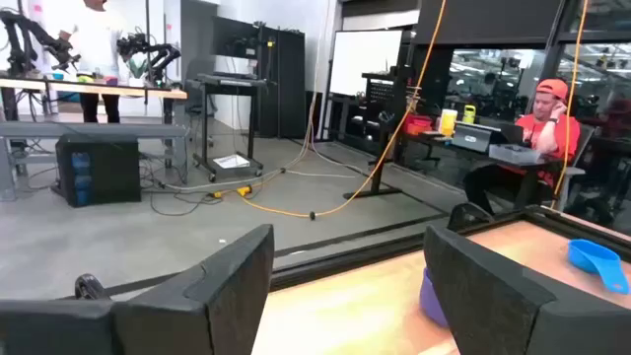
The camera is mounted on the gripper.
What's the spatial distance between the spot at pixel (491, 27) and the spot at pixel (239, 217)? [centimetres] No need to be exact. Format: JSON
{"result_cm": 282}
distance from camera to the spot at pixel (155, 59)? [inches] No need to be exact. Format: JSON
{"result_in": 116}
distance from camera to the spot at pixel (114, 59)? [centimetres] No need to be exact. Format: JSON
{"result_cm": 286}
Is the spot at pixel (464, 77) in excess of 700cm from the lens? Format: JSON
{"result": false}
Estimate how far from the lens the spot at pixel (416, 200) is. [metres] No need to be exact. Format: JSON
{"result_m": 3.40}
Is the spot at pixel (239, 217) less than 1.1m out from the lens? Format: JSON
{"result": false}
